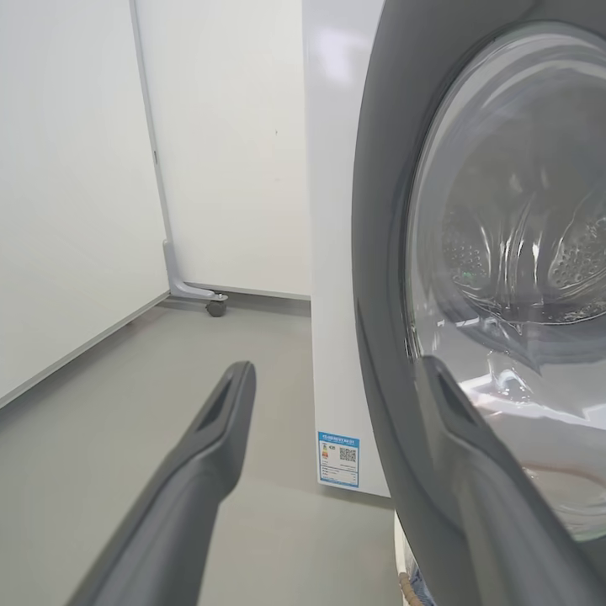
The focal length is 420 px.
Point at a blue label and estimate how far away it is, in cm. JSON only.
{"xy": [340, 459], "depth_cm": 62.6}
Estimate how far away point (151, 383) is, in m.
0.96
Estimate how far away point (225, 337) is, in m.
1.16
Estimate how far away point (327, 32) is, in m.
0.41
